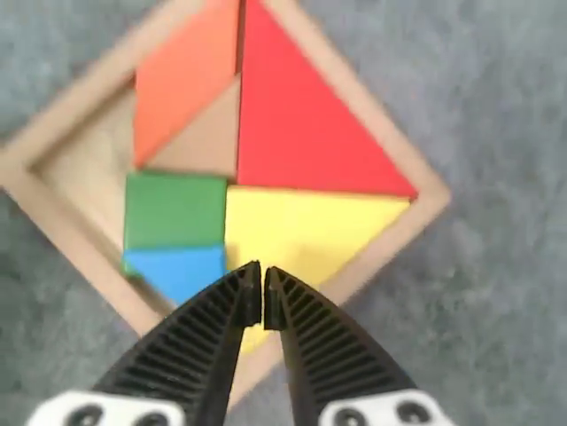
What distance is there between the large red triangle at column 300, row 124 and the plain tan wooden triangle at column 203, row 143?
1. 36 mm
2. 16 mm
1.

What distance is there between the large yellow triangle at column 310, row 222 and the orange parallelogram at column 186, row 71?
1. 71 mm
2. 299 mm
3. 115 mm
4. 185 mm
1.

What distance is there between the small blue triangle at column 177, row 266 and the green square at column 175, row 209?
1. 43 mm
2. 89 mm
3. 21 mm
3.

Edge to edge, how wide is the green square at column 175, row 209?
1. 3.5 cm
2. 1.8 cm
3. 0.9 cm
1.

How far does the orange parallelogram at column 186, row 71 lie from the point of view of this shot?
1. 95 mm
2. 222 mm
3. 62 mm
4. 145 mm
4.

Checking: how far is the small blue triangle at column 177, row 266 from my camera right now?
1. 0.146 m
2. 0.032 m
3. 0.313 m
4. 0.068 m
1.

